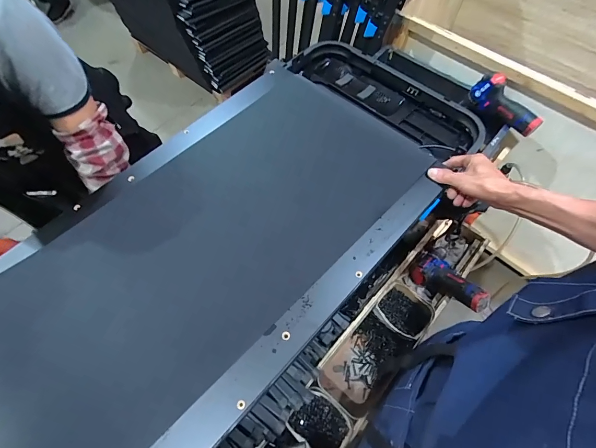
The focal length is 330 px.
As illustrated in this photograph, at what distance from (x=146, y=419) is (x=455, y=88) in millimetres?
1164

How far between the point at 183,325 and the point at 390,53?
3.407 ft

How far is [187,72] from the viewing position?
1.964 m

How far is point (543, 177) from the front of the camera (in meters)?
1.063

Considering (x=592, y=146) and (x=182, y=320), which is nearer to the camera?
(x=182, y=320)

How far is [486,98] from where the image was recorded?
3.032 feet

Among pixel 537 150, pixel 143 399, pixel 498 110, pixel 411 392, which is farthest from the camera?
pixel 537 150

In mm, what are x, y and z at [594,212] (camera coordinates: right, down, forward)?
(403, -15, 442)

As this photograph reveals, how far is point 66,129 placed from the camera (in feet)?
2.073

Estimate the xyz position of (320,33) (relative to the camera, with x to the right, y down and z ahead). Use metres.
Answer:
(0.082, -0.681, 1.166)

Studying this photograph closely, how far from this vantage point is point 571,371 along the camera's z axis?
0.228 m

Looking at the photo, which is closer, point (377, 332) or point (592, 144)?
point (377, 332)

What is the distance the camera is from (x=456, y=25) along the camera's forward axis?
1.484m

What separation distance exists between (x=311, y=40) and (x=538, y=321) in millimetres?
1205

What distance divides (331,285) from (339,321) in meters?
0.327

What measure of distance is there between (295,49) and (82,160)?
97.6 centimetres

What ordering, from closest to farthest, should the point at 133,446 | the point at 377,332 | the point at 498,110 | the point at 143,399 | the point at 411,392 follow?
the point at 411,392 < the point at 133,446 < the point at 143,399 < the point at 377,332 < the point at 498,110

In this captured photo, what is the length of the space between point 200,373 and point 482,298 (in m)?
0.658

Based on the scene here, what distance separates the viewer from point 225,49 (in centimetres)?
174.1

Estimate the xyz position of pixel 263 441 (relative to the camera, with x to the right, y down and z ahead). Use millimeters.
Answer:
(-69, 436, 653)

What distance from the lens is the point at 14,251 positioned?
575mm

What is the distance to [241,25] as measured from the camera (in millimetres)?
1717

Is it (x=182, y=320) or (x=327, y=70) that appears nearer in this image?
(x=182, y=320)
